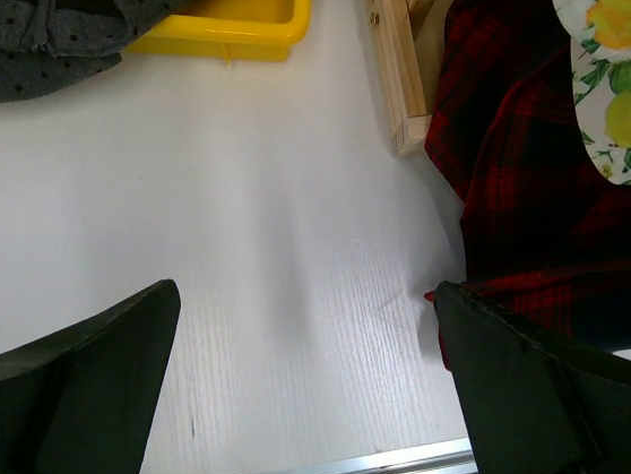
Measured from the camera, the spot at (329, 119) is 36 cm away.
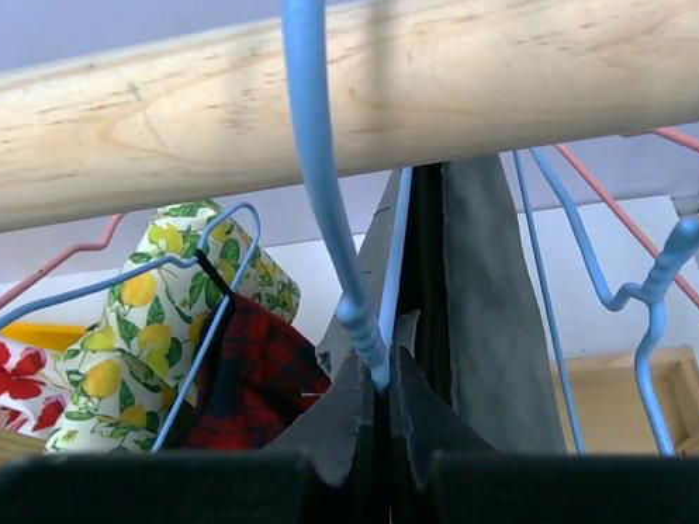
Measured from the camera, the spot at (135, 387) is 32 cm away.
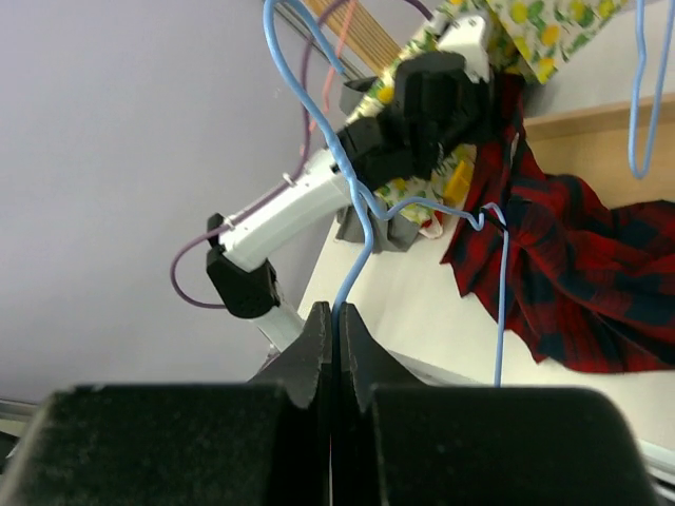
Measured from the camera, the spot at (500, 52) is 51 cm away.
